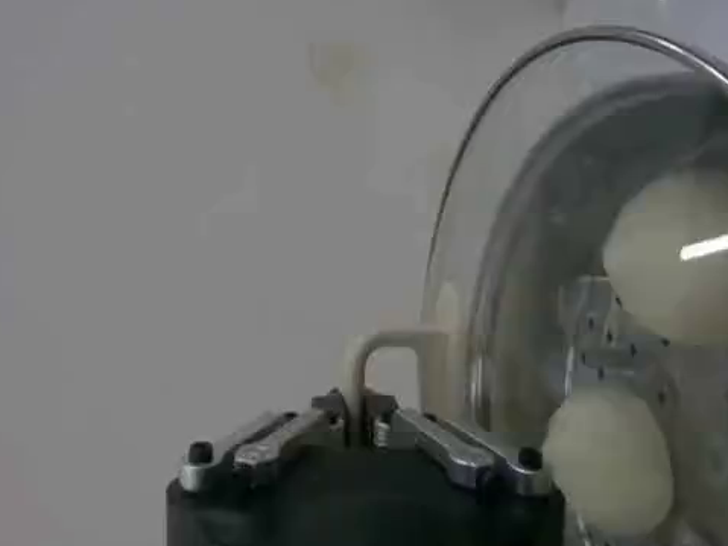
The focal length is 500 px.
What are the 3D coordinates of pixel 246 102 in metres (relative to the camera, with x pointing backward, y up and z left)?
(-0.620, 0.214, 0.148)

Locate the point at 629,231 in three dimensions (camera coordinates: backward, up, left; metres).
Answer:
(-0.225, 0.018, -0.115)

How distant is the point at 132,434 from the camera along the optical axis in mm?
485

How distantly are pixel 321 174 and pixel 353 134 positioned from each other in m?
0.069

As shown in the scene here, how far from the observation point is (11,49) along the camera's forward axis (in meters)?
0.588

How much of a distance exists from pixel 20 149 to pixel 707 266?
651mm

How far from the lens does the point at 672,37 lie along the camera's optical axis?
481 mm

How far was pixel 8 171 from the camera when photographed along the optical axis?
54.0cm

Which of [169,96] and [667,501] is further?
[169,96]

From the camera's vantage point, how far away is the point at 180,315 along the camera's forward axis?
1.739ft

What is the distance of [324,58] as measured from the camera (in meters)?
0.656

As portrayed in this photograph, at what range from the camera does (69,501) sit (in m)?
0.455

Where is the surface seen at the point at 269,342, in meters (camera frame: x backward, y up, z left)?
(-0.540, -0.076, 0.103)

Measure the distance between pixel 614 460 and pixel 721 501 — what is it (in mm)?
42

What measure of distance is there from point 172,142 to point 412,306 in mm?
347

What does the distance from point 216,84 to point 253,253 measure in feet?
0.756

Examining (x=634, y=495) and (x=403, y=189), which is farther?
(x=403, y=189)

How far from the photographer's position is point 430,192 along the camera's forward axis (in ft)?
2.058

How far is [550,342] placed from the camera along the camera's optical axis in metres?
0.368

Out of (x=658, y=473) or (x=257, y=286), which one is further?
(x=257, y=286)

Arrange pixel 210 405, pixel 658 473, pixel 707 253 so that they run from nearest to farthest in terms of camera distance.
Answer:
pixel 707 253 < pixel 658 473 < pixel 210 405

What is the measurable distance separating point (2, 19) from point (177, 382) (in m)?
0.516

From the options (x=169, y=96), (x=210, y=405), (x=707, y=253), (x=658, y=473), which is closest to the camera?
(x=707, y=253)
